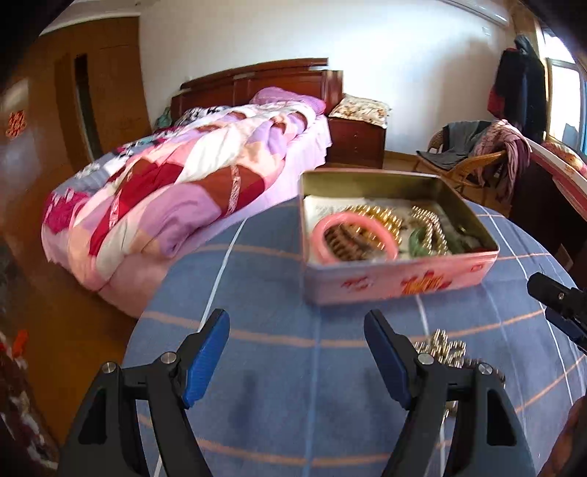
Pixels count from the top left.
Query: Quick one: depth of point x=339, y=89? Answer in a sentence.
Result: Point x=339, y=89 appears at a camera distance of 165.5 centimetres.
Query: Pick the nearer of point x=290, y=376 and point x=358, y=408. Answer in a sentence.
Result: Of point x=358, y=408 and point x=290, y=376, the one nearer the lens is point x=358, y=408.
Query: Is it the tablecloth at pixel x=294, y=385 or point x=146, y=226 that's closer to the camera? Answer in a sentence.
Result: Of the tablecloth at pixel x=294, y=385 and point x=146, y=226, the camera is closer to the tablecloth at pixel x=294, y=385.
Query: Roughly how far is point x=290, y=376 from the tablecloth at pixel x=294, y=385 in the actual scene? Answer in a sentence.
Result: The distance from point x=290, y=376 to the tablecloth at pixel x=294, y=385 is 0.8 centimetres.
